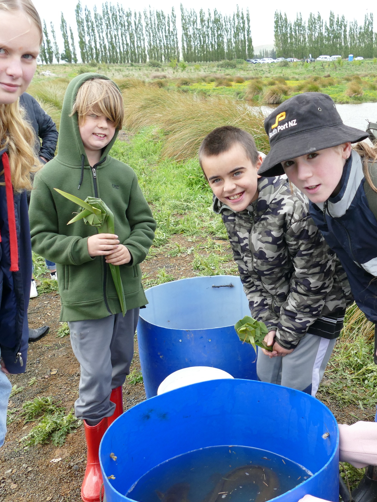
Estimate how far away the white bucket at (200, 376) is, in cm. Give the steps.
Opposite edges: (157, 394), (233, 377)
Actual span ≈ 34.8 cm
Span in the image = √((233 − 157)² + (394 − 377)²) = 78 px
Focal length ≈ 440 px
Depth = focal length × actual span ÷ span in the image = 440 × 34.8 ÷ 78 = 196.3 cm
